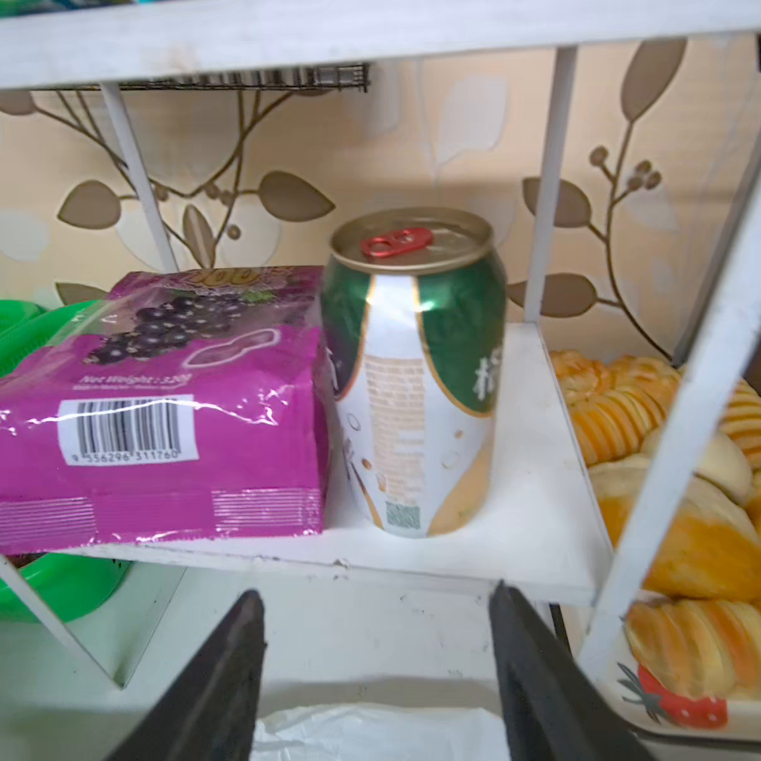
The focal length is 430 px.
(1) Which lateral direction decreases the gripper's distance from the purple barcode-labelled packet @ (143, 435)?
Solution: Left.
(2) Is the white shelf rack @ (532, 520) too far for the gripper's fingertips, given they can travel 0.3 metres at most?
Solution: No.
